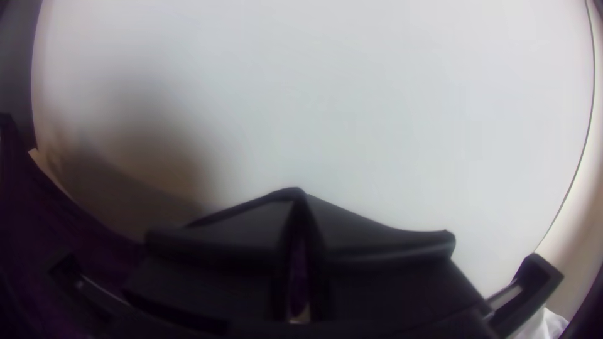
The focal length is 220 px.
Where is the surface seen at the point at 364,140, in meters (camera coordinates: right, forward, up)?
(0.073, 0.246, 0.004)

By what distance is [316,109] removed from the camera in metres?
0.241

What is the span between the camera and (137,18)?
21.9 cm

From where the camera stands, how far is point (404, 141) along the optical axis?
24.1 centimetres

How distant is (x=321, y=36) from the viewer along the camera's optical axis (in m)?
0.213

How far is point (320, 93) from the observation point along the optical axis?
23.5 centimetres

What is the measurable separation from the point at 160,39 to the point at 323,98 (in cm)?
24.3

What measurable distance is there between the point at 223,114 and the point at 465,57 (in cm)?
31.5

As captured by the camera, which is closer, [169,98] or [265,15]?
[265,15]

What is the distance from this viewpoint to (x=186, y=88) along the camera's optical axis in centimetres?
24.9

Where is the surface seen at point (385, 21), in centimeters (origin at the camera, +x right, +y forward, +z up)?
(9.2, 19.7, 13.5)

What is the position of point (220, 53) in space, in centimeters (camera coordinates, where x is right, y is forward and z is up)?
(-9.8, 23.1, 10.9)

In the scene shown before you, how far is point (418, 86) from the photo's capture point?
21.7cm

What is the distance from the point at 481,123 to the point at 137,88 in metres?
0.504

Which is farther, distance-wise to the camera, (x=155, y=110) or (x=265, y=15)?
(x=155, y=110)

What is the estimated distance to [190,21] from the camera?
0.219 metres

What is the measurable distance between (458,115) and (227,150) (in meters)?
0.305

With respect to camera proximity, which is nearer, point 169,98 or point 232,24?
point 232,24

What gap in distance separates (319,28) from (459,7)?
0.186 meters

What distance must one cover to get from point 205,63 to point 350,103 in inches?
7.20

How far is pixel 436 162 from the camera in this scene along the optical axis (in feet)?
0.799
